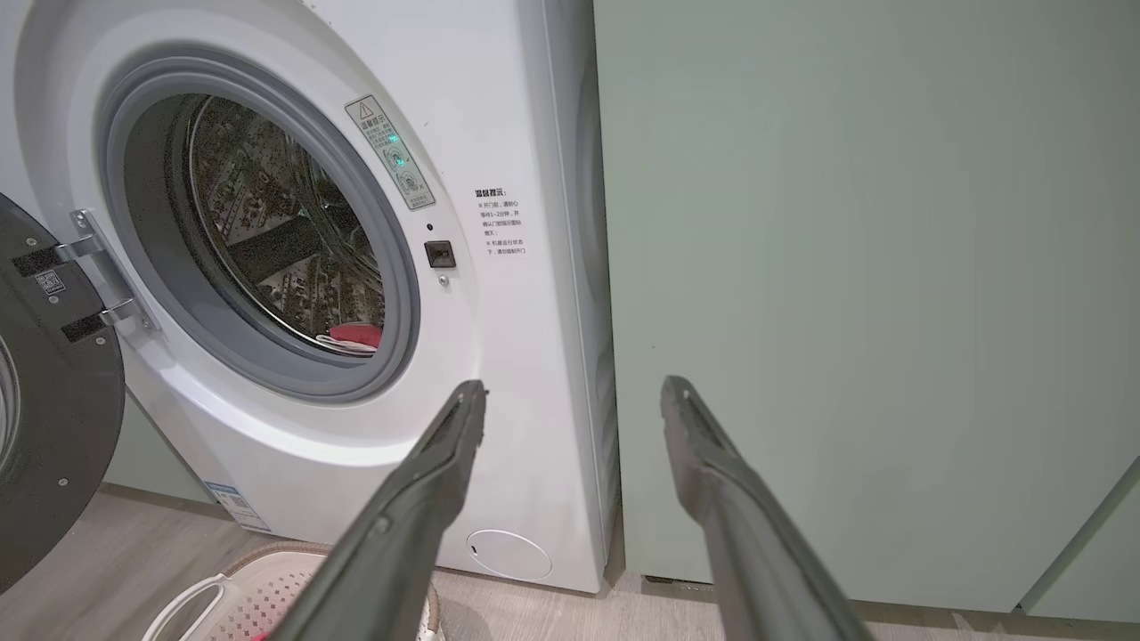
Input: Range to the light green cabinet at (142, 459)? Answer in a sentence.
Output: It's roughly 24.9 inches from the lens.
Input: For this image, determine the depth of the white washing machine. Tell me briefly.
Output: Depth: 13.6 inches.
